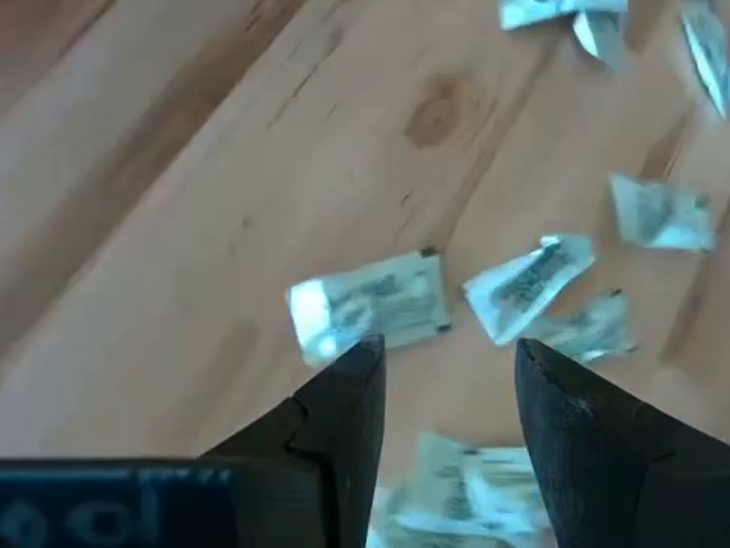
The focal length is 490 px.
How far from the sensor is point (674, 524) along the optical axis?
50 mm

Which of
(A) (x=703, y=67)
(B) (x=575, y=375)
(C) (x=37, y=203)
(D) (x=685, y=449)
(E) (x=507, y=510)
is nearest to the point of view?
(D) (x=685, y=449)

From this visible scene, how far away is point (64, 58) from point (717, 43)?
0.989 feet

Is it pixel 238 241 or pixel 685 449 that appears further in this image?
pixel 238 241

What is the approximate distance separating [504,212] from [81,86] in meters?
0.159

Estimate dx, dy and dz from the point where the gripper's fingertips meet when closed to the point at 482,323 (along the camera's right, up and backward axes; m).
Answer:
(0.028, 0.000, -0.091)

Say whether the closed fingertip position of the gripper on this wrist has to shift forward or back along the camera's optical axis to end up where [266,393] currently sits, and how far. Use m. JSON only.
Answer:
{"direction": "forward", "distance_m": 0.069}

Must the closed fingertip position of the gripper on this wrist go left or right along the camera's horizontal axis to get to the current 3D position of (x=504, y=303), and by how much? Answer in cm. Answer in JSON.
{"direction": "right", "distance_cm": 3.7}

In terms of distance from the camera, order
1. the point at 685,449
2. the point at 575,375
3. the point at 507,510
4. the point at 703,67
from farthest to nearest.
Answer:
the point at 703,67 → the point at 507,510 → the point at 575,375 → the point at 685,449

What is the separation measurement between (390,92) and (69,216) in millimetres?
121

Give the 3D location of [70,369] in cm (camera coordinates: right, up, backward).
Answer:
(-9.1, -3.0, -16.1)

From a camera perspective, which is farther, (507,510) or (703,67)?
(703,67)

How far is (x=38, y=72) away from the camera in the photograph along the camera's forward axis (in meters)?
0.165

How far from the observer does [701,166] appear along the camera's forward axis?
24.1 cm

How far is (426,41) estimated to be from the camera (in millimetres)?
202

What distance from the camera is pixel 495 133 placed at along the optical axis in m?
0.208

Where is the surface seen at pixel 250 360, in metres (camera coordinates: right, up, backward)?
(-0.039, -0.030, -0.175)

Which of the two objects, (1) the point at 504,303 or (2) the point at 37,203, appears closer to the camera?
(2) the point at 37,203

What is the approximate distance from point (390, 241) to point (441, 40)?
89 mm

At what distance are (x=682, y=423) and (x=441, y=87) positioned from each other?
0.170 m

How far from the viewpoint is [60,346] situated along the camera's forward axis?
161mm

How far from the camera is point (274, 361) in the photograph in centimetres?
17.8

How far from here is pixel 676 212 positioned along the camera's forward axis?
0.227 metres

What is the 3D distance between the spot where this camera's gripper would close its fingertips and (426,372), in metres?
0.087

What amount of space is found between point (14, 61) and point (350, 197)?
0.368 feet

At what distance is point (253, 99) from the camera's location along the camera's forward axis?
7.17 inches

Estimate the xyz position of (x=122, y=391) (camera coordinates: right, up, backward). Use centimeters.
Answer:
(-7.7, -3.8, -16.5)
